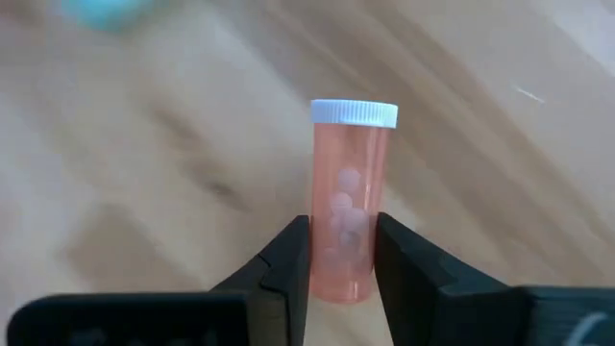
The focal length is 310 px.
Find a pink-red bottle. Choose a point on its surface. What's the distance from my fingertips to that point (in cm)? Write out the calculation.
Where the fingertips would meet: at (343, 227), depth ~ 10.9 cm
Pink-red bottle: at (350, 211), depth ~ 8.9 cm
Forward = object depth - fingertip depth = 8.9 - 10.9 = -2.0 cm
Right of the fingertips ~ 0.0 cm
Down from the fingertips ~ -0.8 cm
Total distance = sqrt(forward**2 + right**2 + down**2) = sqrt((-2.0)**2 + 0.0**2 + (-0.8)**2) = 2.2 cm
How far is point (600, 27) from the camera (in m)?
0.11
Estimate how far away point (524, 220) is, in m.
0.12
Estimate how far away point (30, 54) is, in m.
0.14
